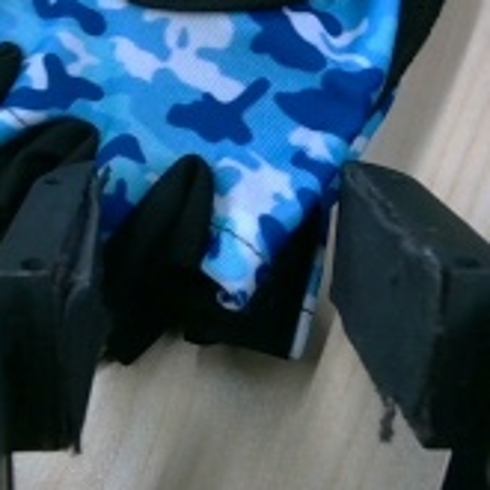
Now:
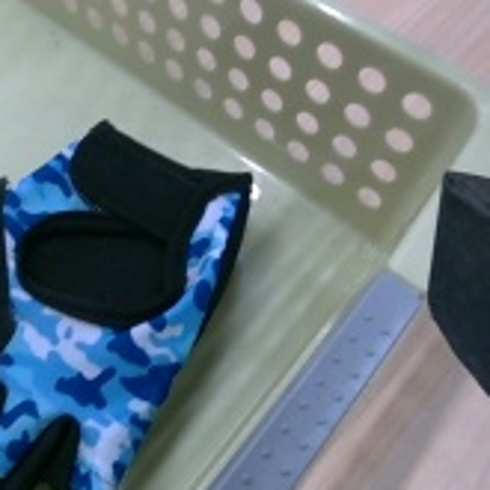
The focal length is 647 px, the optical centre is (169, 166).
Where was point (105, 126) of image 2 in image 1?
out of view
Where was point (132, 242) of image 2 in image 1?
moved
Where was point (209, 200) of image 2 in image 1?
moved
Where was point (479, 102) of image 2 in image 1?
out of view
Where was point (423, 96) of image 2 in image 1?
out of view
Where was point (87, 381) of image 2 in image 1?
moved
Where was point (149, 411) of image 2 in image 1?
moved
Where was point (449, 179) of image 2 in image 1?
on the gripper
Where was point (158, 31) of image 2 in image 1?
out of view
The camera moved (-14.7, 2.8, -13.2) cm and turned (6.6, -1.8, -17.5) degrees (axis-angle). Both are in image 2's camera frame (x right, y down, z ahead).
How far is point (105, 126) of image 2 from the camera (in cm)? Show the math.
Same point in image 1: out of view, so can't triangulate
Depth by eye ≈ 22.8 cm
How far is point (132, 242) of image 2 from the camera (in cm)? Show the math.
Same point in image 1: it moved, so can't triangulate
Depth by eye ≈ 21.3 cm
